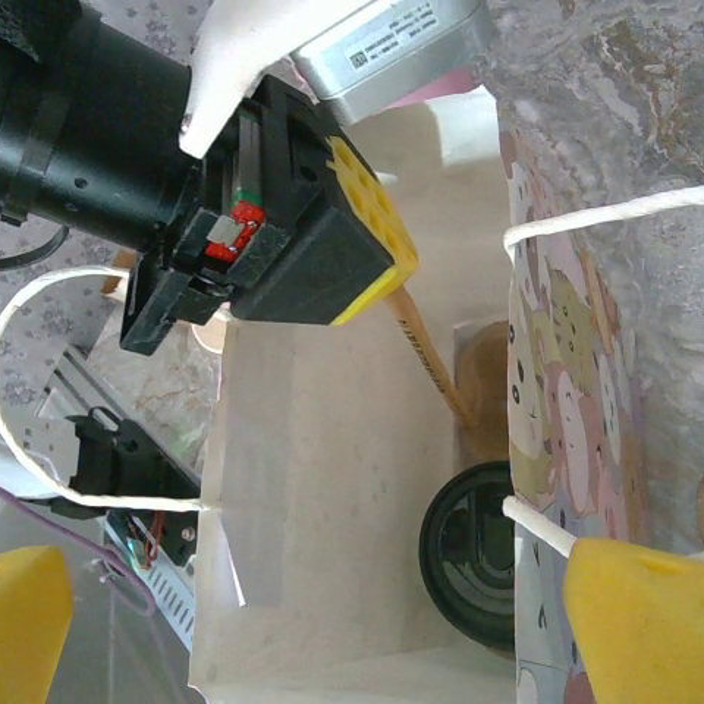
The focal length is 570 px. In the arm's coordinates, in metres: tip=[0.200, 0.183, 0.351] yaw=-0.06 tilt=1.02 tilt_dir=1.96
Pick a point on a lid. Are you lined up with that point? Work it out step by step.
Lid: at (477, 563)
Going straight down, the gripper lands at: (636, 597)
Error right in the image ≈ -0.047 m
Error up in the image ≈ 0.015 m
Image right, in the arm's axes = (cos(yaw), sin(yaw)) = (cos(-0.06), sin(-0.06)) = (0.998, -0.060)
Image up, in the arm's axes = (-sin(yaw), cos(yaw)) = (0.060, 0.998)
Move = error right · image right + error up · image up = -0.047 · (0.998, -0.060) + 0.015 · (0.060, 0.998) = (-0.046, 0.018) m
Target = tip + move = (0.200, 0.183) + (-0.046, 0.018) = (0.154, 0.201) m
Distance to move = √((-0.046)² + 0.018²) = 0.049 m
Lined up (within 0.02 m)? 0.049 ≥ 0.02, so no
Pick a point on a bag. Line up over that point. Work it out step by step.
Bag: at (326, 486)
Going straight down, the gripper lands at: (636, 597)
Error right in the image ≈ -0.097 m
Error up in the image ≈ 0.050 m
Image right, in the arm's axes = (cos(yaw), sin(yaw)) = (cos(-0.06), sin(-0.06)) = (0.998, -0.060)
Image up, in the arm's axes = (-sin(yaw), cos(yaw)) = (0.060, 0.998)
Move = error right · image right + error up · image up = -0.097 · (0.998, -0.060) + 0.050 · (0.060, 0.998) = (-0.094, 0.056) m
Target = tip + move = (0.200, 0.183) + (-0.094, 0.056) = (0.106, 0.239) m
Distance to move = √((-0.094)² + 0.056²) = 0.109 m
Lined up to begin with (within 0.02 m)? 0.109 ≥ 0.02, so no
